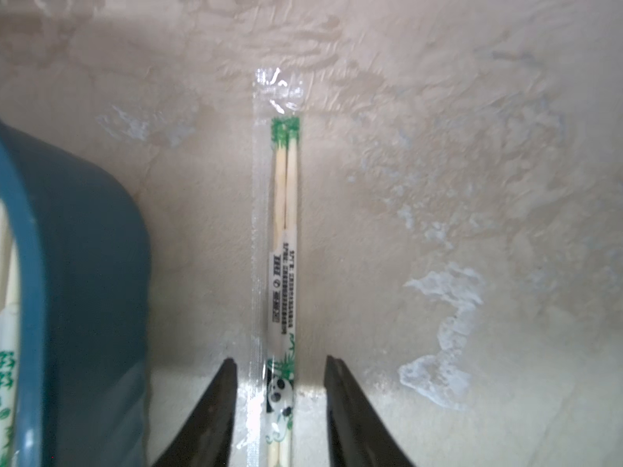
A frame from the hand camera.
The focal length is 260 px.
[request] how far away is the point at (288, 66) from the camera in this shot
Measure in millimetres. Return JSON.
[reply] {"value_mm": 116}
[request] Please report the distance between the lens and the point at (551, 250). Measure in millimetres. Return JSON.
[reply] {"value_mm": 127}
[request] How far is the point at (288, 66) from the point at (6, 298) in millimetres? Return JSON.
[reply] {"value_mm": 148}
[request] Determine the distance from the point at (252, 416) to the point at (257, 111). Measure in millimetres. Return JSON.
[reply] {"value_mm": 127}
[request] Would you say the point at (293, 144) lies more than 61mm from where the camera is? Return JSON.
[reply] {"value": true}
